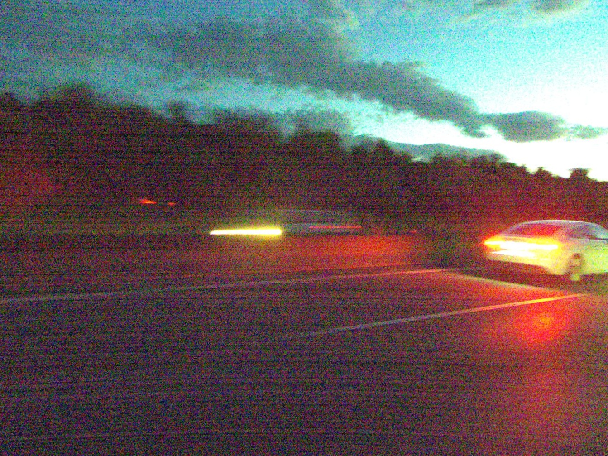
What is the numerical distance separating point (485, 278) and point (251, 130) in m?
53.4

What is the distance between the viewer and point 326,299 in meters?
7.56

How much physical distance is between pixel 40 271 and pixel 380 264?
8.30 meters

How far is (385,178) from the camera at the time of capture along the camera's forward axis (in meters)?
46.7

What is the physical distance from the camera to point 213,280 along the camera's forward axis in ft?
30.4

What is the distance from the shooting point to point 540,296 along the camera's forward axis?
8563mm

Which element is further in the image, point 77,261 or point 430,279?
point 430,279

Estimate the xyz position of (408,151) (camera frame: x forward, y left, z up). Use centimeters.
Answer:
(5515, -1277, 902)

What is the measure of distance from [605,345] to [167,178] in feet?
110

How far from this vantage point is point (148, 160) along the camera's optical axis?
3631 cm

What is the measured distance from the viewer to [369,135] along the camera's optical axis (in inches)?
1994

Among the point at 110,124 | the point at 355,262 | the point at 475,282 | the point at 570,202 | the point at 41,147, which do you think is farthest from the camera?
the point at 570,202

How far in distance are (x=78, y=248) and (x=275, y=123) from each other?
46858 millimetres

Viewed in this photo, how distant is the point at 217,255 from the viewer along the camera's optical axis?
1003cm

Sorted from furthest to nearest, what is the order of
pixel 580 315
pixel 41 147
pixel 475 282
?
1. pixel 41 147
2. pixel 475 282
3. pixel 580 315

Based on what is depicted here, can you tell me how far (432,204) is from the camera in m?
53.9

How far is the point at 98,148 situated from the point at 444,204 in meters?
36.9

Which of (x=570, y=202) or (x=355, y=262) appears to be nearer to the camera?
(x=355, y=262)

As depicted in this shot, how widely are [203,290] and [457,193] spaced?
49973 mm

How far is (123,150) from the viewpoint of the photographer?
3553 cm

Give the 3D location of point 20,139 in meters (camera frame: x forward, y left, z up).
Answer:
(29.88, 19.61, 5.86)

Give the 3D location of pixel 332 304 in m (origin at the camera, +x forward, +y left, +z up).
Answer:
(7.16, -0.45, -1.18)

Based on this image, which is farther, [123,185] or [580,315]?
[123,185]
